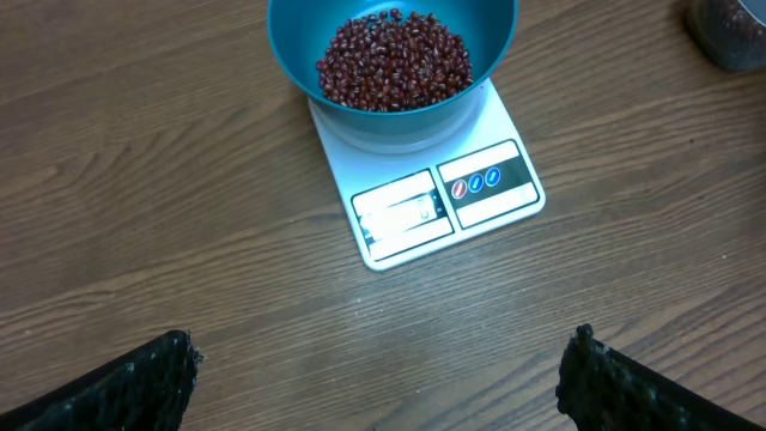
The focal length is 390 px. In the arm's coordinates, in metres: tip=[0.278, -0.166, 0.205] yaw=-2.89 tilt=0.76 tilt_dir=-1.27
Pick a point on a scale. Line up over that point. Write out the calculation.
Scale: pixel (437, 184)
Spot straight below the gripper: (394, 344)
Offset right in the image ≈ 0.034 m
Offset up in the image ≈ 0.120 m
Image right, in the arm's axes = (cos(yaw), sin(yaw)) = (cos(-2.89), sin(-2.89)) = (-0.969, -0.249)
Image up, in the arm's axes = (-sin(yaw), cos(yaw)) = (0.249, -0.969)
Move = offset right * image right + offset up * image up = 0.034 * (-0.969, -0.249) + 0.120 * (0.249, -0.969) = (-0.003, -0.125) m
Target = tip + move = (0.278, -0.166) + (-0.003, -0.125) = (0.275, -0.291) m
Length of the move = sqrt((-0.003)^2 + (-0.125)^2) = 0.125 m
Already lined up (within 0.02 m)? 0.125 >= 0.02, so no
